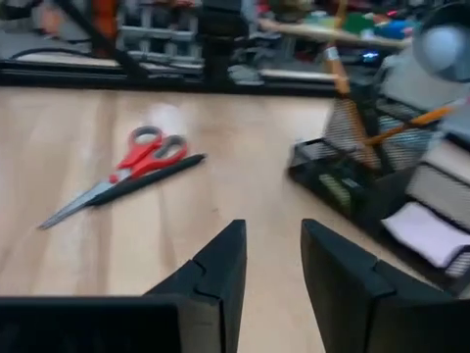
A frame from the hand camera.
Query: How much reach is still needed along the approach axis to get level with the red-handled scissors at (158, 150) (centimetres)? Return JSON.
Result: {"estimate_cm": 25.3}
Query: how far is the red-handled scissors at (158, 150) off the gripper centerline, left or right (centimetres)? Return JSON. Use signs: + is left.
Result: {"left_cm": 10.7}
